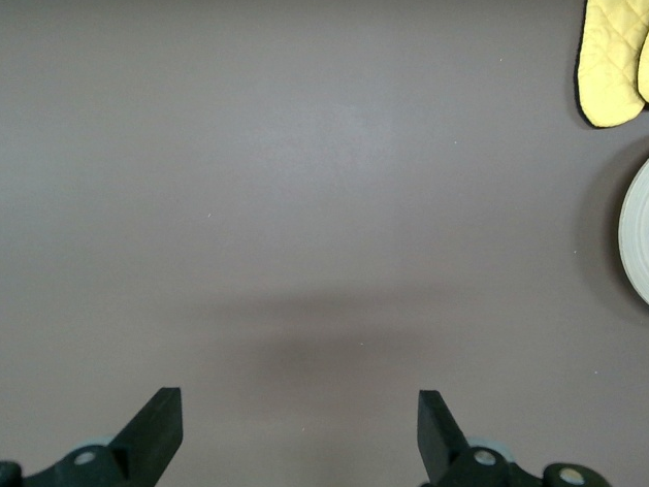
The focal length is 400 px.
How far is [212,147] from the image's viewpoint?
57.1cm

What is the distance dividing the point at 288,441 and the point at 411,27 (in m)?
0.634

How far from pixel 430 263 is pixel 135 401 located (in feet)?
1.626

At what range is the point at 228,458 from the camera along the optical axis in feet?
2.027

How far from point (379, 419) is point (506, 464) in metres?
0.552

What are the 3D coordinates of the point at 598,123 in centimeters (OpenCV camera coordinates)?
(38.3, -16.8, 55.2)

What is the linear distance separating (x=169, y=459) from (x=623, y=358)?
2.268 ft

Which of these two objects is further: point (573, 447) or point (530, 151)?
point (573, 447)

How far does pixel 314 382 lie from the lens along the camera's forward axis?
0.603 m

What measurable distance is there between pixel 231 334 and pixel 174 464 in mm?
233

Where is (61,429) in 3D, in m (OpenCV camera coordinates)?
(-0.409, 0.290, 0.617)

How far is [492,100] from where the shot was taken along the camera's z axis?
22.09 inches

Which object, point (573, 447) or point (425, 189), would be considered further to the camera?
point (573, 447)

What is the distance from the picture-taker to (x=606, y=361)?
597mm

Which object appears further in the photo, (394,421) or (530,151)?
(394,421)

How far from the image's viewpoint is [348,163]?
1.871 feet

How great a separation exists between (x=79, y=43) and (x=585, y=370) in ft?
2.885

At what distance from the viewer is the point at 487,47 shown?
0.554 m

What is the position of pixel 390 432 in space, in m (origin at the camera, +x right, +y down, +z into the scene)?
(0.102, 0.292, 0.611)

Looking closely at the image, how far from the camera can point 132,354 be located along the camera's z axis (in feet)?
1.979

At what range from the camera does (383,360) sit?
599 millimetres
